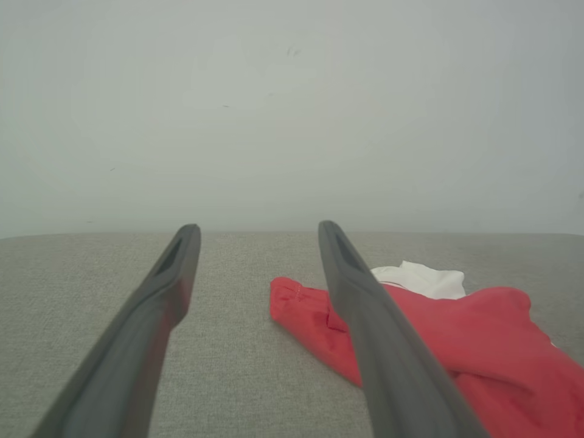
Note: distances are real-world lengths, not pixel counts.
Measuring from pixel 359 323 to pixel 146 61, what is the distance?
1.723 feet

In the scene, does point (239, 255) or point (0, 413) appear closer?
point (0, 413)

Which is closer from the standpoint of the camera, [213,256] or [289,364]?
[289,364]

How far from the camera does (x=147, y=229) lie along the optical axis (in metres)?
0.58

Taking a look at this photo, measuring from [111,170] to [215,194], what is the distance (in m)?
0.19

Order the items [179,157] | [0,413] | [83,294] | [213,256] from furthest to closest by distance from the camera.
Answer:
1. [179,157]
2. [213,256]
3. [83,294]
4. [0,413]

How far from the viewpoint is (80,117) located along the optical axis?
0.47m

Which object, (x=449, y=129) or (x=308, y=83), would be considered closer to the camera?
(x=308, y=83)

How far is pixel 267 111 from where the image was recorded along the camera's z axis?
1.679ft

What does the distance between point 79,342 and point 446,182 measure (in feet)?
2.18

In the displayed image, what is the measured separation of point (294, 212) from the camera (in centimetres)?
60.9

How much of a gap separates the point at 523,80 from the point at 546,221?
36.3cm

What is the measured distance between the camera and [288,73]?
0.49 m

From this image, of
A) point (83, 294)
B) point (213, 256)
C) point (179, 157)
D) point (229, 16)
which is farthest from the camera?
point (179, 157)

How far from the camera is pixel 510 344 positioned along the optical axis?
0.701ft

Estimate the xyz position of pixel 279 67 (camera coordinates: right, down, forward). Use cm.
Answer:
(-2.1, -25.2, 48.4)

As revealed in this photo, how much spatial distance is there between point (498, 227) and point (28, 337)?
86.0cm

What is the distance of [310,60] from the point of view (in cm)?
48.8

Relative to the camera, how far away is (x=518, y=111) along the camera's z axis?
0.59 metres

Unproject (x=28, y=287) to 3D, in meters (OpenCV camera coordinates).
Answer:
(-0.279, 0.073, 0.294)

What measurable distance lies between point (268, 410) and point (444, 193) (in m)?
0.58

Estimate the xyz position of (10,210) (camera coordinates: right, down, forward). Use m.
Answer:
(-0.537, -0.016, 0.522)

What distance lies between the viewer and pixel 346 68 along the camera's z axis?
1.647ft
